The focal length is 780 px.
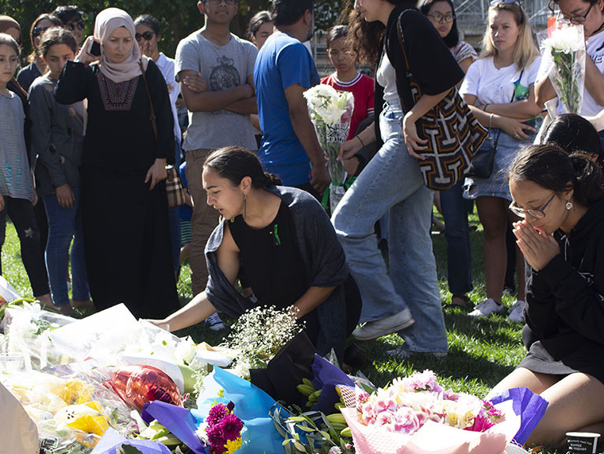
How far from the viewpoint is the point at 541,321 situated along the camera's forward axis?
3249 mm

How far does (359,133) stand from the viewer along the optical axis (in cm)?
506

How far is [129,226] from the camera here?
5267 mm

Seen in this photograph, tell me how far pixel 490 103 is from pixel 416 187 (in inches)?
58.3

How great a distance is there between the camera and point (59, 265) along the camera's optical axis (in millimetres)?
5357

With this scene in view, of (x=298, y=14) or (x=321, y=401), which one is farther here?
(x=298, y=14)

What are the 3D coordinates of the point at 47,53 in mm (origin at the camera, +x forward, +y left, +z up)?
(5369, 1753, 1191)

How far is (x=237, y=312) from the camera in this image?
12.2 feet

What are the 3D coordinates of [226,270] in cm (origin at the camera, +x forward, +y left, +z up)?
(391, 38, -22)

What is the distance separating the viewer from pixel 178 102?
7316 mm

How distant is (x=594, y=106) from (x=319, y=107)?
1.59 meters

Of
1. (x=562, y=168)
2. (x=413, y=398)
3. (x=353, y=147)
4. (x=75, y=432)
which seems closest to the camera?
(x=413, y=398)

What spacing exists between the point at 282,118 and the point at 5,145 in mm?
1851

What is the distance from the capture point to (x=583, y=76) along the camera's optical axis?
13.6 feet

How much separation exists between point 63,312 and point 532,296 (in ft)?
11.0

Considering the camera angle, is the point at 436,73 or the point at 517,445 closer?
the point at 517,445

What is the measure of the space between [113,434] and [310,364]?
75 centimetres

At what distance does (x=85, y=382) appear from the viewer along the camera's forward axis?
288 centimetres

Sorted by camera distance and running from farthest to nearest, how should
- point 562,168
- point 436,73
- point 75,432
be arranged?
point 436,73 → point 562,168 → point 75,432

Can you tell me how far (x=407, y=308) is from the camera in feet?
13.4

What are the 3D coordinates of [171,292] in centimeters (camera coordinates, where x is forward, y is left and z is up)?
(539, 90, -45)

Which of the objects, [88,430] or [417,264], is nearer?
[88,430]

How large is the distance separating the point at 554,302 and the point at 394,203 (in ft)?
3.57
